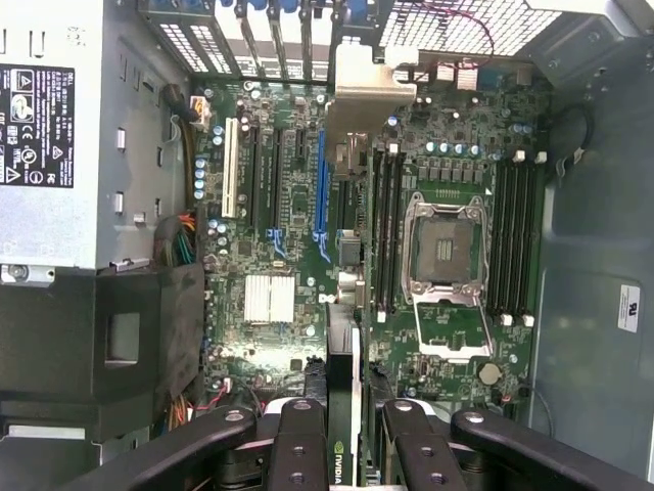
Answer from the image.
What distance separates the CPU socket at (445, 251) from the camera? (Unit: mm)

The CPU socket at (445, 251) has a depth from the camera of 370 millimetres.

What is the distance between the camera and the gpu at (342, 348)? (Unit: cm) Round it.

The distance from the camera to the gpu at (342, 348) is 14 centimetres.

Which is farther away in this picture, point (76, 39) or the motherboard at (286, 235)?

For point (76, 39) versus the motherboard at (286, 235), the deeper object is the motherboard at (286, 235).

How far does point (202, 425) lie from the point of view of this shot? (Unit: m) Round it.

From where the picture was taken, point (202, 425) is about 0.09 metres away.

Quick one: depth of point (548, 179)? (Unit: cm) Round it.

The camera is separated from point (548, 179) by 37 centimetres.

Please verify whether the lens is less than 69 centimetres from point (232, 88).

Yes.

